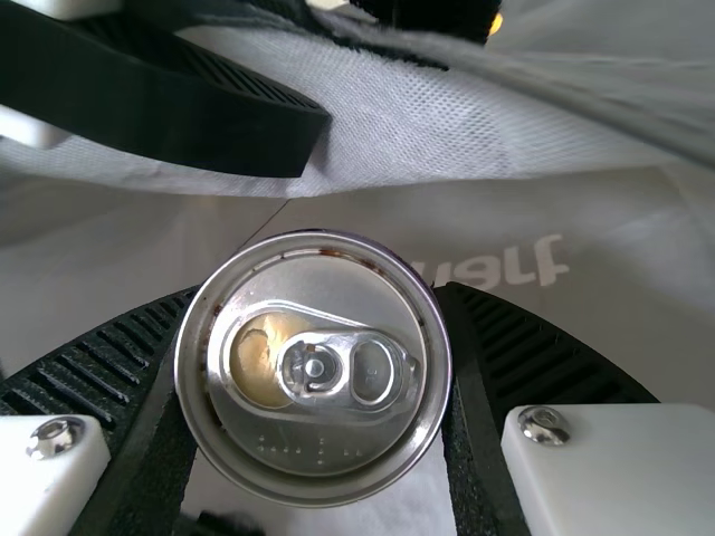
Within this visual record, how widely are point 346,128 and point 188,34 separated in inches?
2.06

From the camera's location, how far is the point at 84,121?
101 millimetres

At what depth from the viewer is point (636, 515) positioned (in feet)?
0.17

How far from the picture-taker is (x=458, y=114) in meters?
0.12

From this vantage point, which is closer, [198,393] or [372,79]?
[198,393]

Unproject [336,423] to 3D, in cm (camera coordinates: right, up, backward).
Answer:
(-0.4, -3.0, -8.5)

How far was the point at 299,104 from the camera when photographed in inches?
5.09

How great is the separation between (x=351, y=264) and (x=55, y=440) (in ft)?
0.18

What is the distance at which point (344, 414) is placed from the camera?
8.5 centimetres

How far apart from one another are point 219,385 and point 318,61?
3.71 inches

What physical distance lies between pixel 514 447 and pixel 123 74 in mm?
108

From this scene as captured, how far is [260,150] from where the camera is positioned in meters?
0.12

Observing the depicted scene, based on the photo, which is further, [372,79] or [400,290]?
[372,79]

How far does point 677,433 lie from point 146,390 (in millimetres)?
86

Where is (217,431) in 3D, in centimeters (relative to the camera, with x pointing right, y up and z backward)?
(-2.7, -3.2, -8.5)

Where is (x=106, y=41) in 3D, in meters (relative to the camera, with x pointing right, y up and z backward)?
(-0.055, 0.050, -0.096)

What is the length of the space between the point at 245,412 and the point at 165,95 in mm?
75

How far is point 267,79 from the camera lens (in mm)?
131

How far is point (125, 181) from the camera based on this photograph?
0.499ft

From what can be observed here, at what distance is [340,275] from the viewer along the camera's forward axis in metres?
0.09
